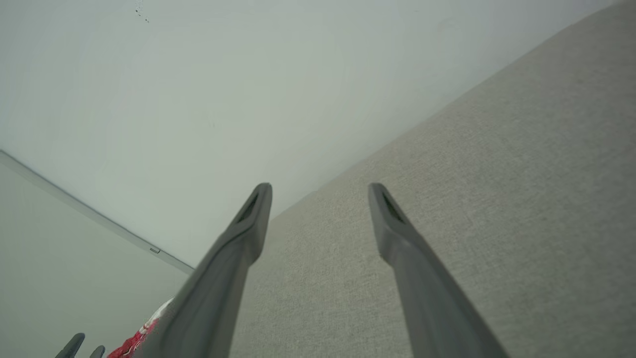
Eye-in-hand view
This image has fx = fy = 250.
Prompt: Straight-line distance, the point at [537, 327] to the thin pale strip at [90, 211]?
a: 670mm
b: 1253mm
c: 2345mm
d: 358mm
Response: b

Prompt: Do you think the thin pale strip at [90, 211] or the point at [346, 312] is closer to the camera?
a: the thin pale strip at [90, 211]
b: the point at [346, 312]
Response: b

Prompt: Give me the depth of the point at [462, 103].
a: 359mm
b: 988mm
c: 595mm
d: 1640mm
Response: a

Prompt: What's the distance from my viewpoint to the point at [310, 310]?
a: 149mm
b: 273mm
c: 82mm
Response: b

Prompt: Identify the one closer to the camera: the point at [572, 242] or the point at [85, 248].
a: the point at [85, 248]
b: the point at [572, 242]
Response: b

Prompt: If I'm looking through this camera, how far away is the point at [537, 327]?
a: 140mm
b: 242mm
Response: a

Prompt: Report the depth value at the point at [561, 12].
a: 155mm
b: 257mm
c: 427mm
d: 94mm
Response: c

